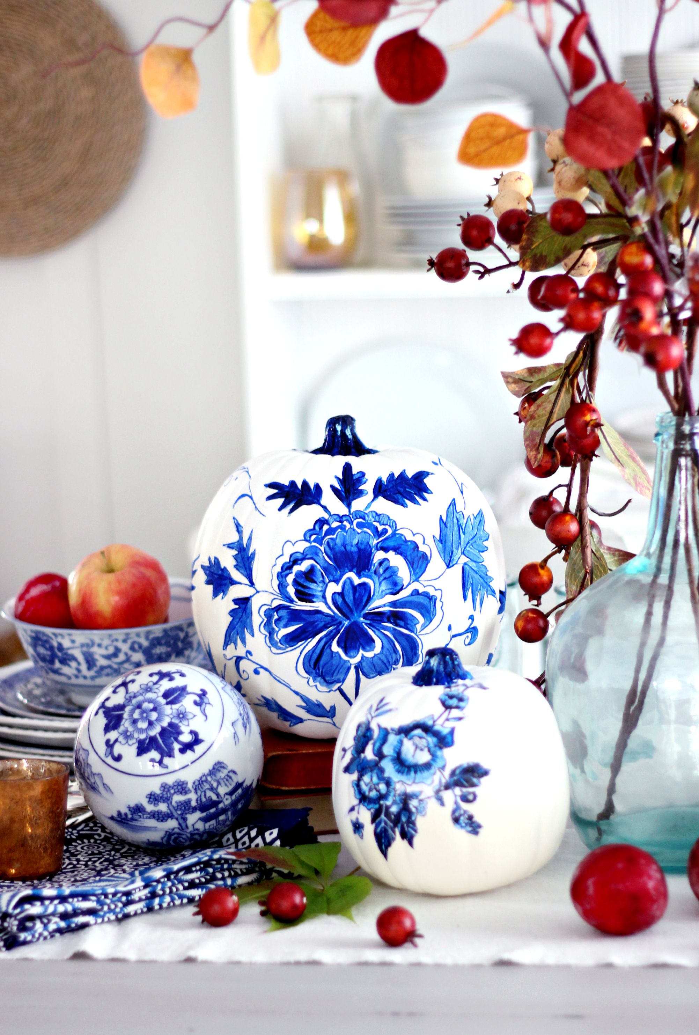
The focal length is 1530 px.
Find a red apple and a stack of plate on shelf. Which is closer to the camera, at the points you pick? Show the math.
Red apple: pixel (118, 590), depth ≈ 118.6 cm
Stack of plate on shelf: pixel (434, 225), depth ≈ 221.7 cm
Comparison: 118.6 < 221.7
Closer to the camera: red apple
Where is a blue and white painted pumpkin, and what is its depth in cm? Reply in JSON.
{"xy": [341, 575], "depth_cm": 97.1}
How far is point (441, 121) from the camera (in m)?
2.17
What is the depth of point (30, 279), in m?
2.81
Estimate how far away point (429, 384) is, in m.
2.63
